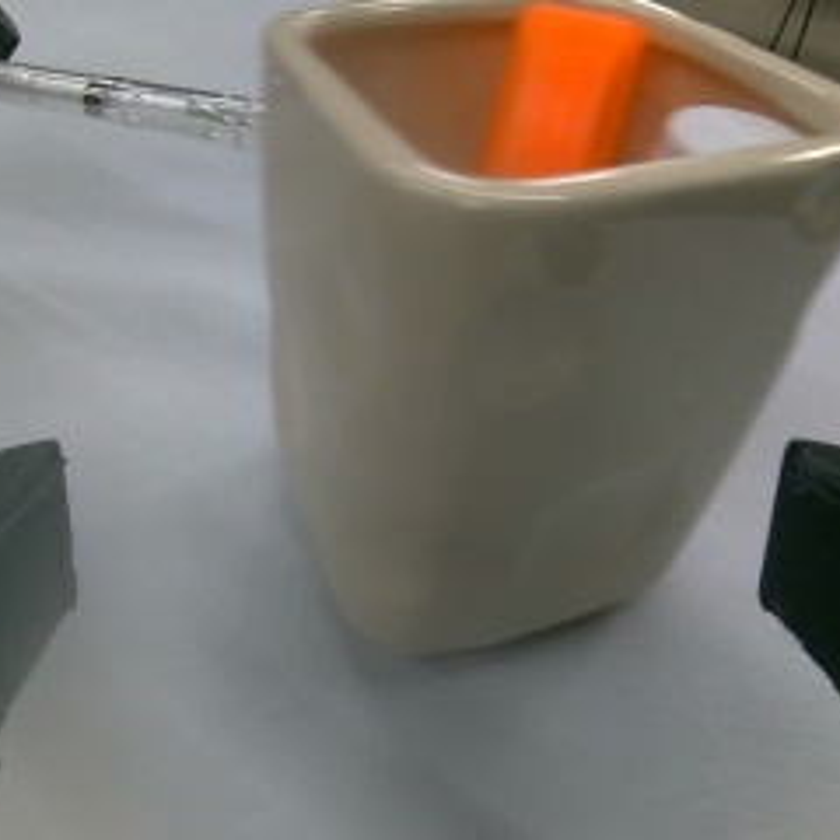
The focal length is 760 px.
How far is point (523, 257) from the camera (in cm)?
9.1
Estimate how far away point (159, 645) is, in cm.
16.0
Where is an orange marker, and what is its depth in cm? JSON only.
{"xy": [575, 61], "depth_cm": 14.0}
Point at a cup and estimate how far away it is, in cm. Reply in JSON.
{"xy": [533, 327], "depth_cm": 9.8}
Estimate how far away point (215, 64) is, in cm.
41.8
